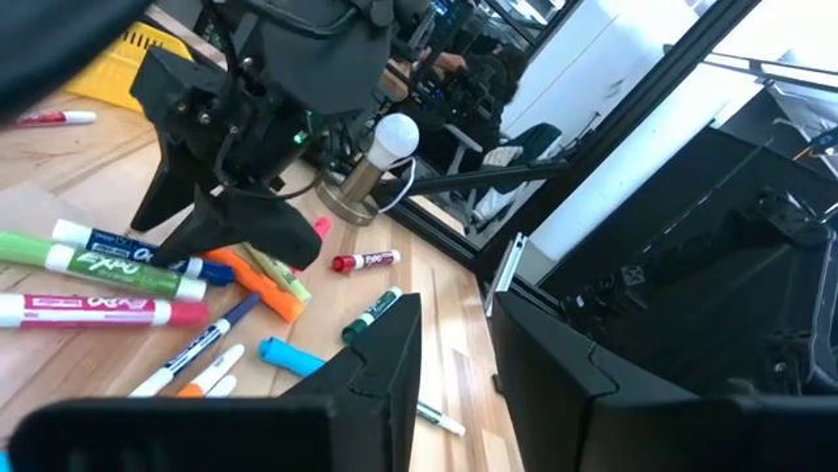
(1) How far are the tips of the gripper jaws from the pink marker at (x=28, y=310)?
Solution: 255 mm
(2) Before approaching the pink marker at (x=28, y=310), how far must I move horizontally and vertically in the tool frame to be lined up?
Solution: left 225 mm; down 59 mm
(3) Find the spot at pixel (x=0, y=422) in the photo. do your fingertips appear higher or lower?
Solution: higher
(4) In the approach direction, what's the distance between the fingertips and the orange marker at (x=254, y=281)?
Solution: 236 mm
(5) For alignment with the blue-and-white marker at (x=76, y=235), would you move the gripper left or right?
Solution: left
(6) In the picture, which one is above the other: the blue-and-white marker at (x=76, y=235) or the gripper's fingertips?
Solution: the blue-and-white marker at (x=76, y=235)
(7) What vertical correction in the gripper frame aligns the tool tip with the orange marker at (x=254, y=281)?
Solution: down 104 mm
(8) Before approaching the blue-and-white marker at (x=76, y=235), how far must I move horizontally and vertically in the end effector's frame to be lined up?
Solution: left 240 mm; down 37 mm
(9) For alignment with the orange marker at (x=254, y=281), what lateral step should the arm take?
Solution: left 156 mm
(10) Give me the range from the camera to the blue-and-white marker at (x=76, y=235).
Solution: 278 mm
